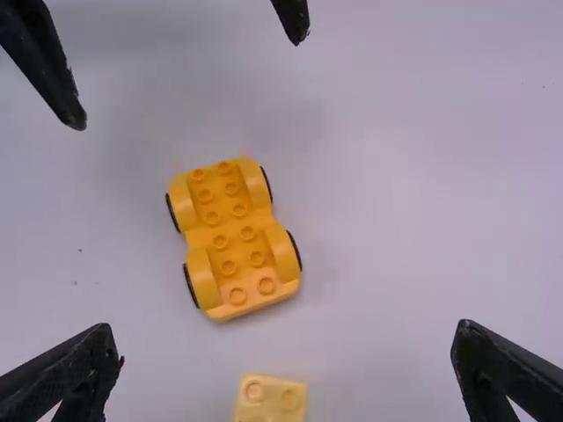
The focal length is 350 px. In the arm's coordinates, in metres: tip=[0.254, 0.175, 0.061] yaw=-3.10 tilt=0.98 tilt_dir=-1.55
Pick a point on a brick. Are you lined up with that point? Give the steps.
Brick: at (271, 400)
Spot straight below the gripper: (280, 376)
Error right in the picture ~ -0.004 m
Error up in the picture ~ -0.012 m
Picture right, in the arm's axes = (cos(yaw), sin(yaw)) = (cos(-3.10), sin(-3.10)) = (-0.999, -0.042)
Picture up, in the arm's axes = (-sin(yaw), cos(yaw)) = (0.042, -0.999)
Move = error right * picture right + error up * picture up = -0.004 * (-0.999, -0.042) + (-0.012) * (0.042, -0.999) = (0.003, 0.012) m
Target = tip + move = (0.254, 0.175) + (0.003, 0.012) = (0.257, 0.187) m
Length of the move = sqrt(0.003**2 + 0.012**2) = 0.012 m
Lined up (within 0.02 m)? 0.012 < 0.02, so yes
